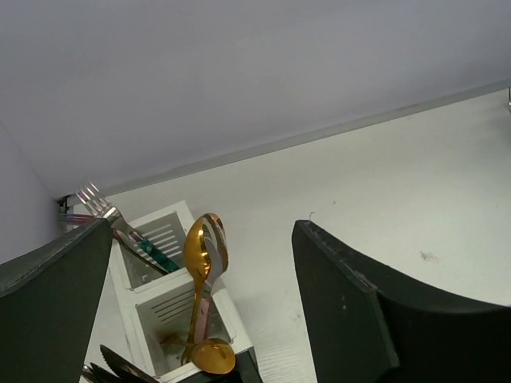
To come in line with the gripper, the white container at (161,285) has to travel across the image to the right.
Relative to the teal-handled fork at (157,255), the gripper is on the right.
